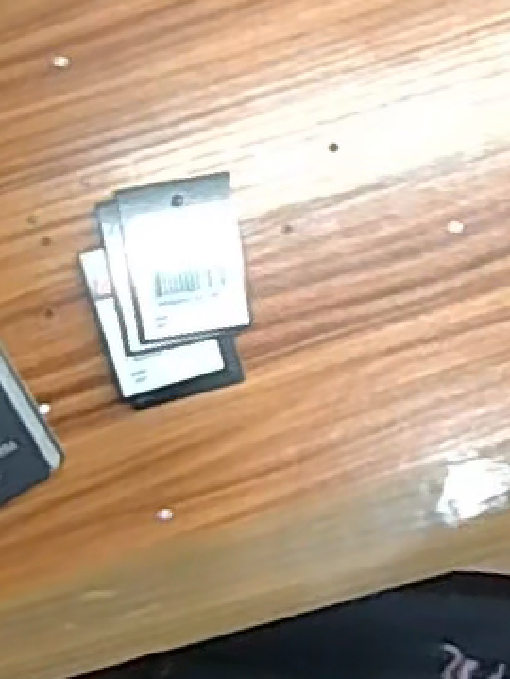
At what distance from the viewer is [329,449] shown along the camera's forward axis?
358mm

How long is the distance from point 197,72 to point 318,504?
0.486ft

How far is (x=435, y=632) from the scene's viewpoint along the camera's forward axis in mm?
465

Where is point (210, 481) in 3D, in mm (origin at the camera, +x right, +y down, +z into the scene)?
(-15, 47, 357)

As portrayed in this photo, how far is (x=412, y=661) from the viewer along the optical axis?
467 mm

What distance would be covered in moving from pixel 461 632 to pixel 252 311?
0.195 metres

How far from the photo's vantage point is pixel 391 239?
1.157ft

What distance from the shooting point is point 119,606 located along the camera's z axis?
1.181 feet

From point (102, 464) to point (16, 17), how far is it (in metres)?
0.151

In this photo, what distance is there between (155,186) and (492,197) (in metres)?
0.109

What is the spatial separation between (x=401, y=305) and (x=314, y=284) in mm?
29

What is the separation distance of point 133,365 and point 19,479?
0.051 m

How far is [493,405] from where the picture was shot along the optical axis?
35.8 cm

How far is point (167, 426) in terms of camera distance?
355 mm

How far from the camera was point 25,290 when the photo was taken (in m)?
0.353

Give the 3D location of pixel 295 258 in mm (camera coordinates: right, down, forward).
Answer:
(13, -27, 353)

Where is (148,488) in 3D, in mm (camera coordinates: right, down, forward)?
(-36, 50, 356)

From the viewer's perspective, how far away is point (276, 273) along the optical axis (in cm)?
35.3
